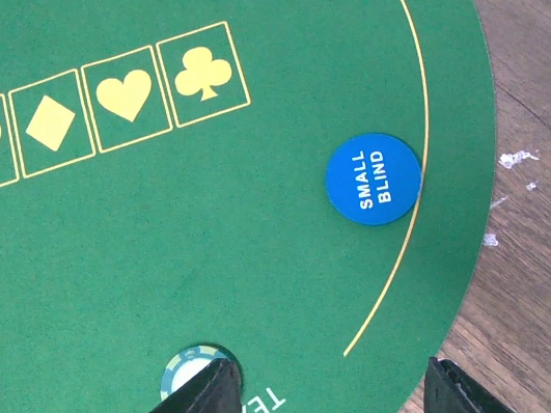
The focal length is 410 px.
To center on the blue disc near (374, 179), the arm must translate right.
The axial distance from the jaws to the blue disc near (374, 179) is 130 mm.
